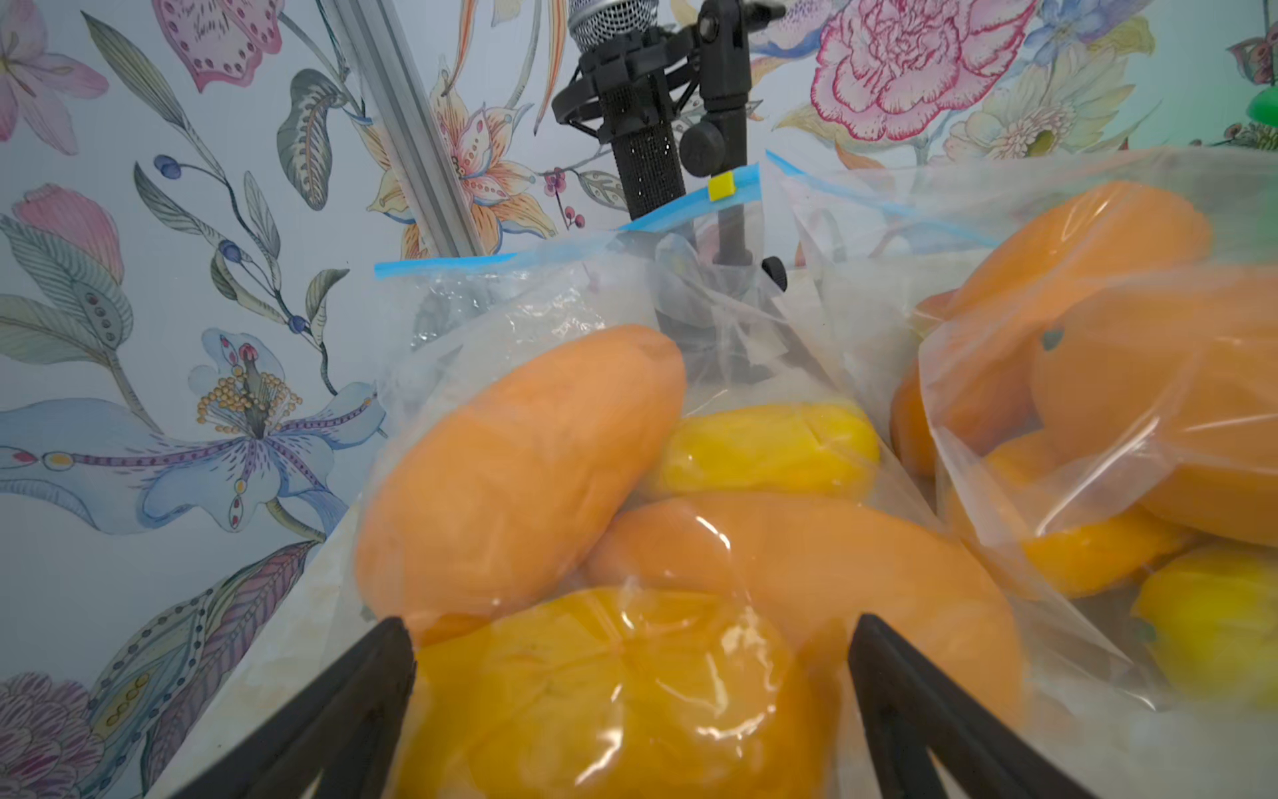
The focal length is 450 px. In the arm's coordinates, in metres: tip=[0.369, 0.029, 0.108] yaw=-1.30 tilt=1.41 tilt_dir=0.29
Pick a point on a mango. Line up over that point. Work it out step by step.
Mango: pixel (490, 511)
Going straight down, the gripper lands at: (633, 643)
Error right in the picture ~ -0.033 m
Error up in the picture ~ 0.026 m
Picture right, in the arm's axes = (cos(yaw), sin(yaw)) = (cos(-1.30), sin(-1.30)) = (0.267, -0.964)
Picture up, in the arm's axes = (-sin(yaw), cos(yaw)) = (0.964, 0.267)
Move = error right * picture right + error up * picture up = -0.033 * (0.267, -0.964) + 0.026 * (0.964, 0.267) = (0.016, 0.039) m
Target = tip + move = (0.369, 0.029) + (0.016, 0.039) = (0.385, 0.068) m
Distance to move = sqrt(0.016**2 + 0.039**2) = 0.042 m
Lined up before the move (within 0.02 m)? 0.042 >= 0.02, so no
